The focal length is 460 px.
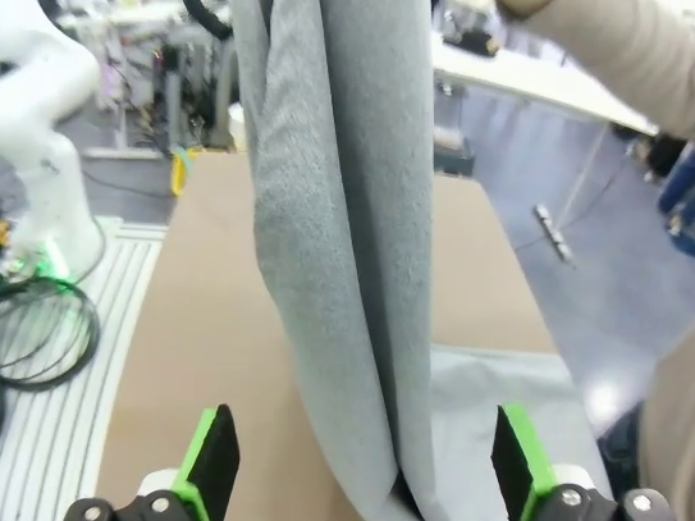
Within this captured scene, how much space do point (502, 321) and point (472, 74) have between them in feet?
4.29

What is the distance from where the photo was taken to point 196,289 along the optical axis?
62.0 cm

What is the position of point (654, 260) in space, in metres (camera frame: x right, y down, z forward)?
(1.950, -0.030, 2.509)

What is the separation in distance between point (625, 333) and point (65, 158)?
2.29 metres

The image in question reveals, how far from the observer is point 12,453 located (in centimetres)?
50.4

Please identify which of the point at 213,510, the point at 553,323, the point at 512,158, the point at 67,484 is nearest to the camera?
the point at 213,510

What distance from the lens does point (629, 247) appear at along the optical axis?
2.56m

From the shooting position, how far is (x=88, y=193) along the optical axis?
7.058 feet

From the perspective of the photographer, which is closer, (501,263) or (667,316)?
(501,263)

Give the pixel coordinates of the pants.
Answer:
(339, 223)

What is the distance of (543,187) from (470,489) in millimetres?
2818

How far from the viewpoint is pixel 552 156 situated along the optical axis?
3.35 meters

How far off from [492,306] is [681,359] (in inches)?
11.69

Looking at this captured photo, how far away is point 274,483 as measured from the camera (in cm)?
43.3

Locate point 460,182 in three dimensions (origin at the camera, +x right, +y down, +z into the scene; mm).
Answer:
(236, -167, 955)

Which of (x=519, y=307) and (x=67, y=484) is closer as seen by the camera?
(x=67, y=484)

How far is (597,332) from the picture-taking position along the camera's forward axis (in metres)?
1.93

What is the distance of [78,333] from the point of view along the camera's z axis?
2.235 feet
